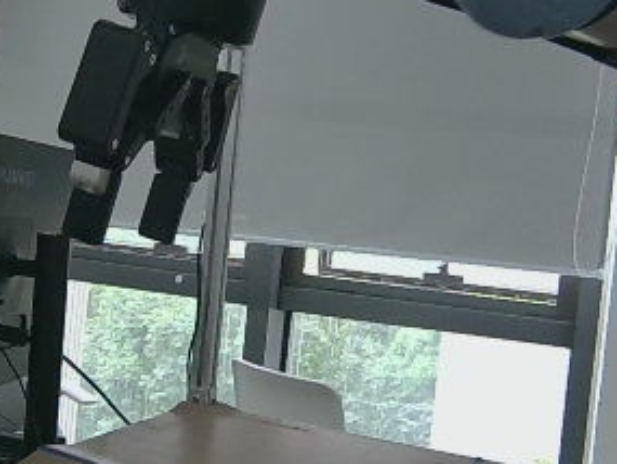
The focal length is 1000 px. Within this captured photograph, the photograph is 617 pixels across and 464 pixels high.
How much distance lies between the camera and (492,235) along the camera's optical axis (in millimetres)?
2514

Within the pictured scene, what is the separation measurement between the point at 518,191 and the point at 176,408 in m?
1.383

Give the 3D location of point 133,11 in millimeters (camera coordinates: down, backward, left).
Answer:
(-109, -491, 87)

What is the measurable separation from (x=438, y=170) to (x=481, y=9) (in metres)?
2.102

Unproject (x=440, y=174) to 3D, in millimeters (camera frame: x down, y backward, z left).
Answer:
(-142, -2541, -323)

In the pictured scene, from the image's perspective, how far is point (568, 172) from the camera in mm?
2468

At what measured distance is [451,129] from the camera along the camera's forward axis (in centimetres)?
253.1

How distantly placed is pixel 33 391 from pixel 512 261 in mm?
1568

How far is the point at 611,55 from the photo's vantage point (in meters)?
0.501

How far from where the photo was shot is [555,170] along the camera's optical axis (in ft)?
8.120

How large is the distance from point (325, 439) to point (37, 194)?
483mm

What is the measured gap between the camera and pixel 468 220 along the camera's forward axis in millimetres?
2526

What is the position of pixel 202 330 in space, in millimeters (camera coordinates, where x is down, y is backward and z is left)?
(137, -1387, 147)

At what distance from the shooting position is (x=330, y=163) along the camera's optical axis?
2606 mm

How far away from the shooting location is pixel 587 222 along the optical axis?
246.2cm

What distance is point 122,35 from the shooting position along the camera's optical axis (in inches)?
17.86
